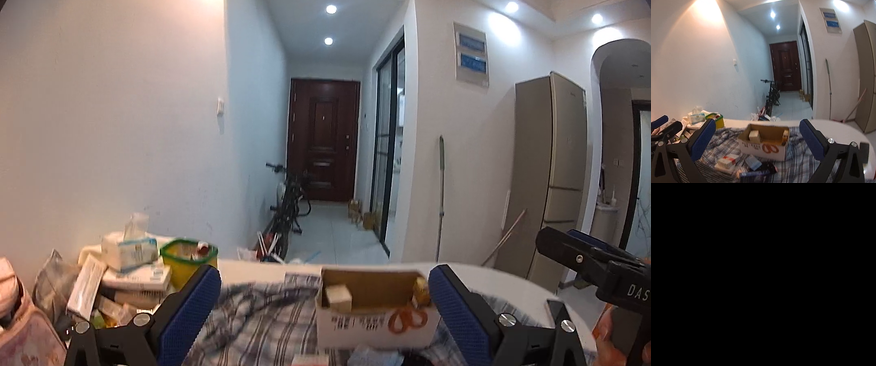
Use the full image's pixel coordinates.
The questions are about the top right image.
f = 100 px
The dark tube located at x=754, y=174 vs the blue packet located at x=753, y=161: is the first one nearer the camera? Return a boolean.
True
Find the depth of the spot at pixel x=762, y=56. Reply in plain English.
The camera is separated from the spot at pixel x=762, y=56 by 2.96 m.
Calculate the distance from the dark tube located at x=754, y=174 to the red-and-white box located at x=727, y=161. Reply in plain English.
As the crow flies, the dark tube located at x=754, y=174 to the red-and-white box located at x=727, y=161 is 0.13 m.
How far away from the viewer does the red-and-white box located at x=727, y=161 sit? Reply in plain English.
The distance from the camera to the red-and-white box located at x=727, y=161 is 0.29 m.
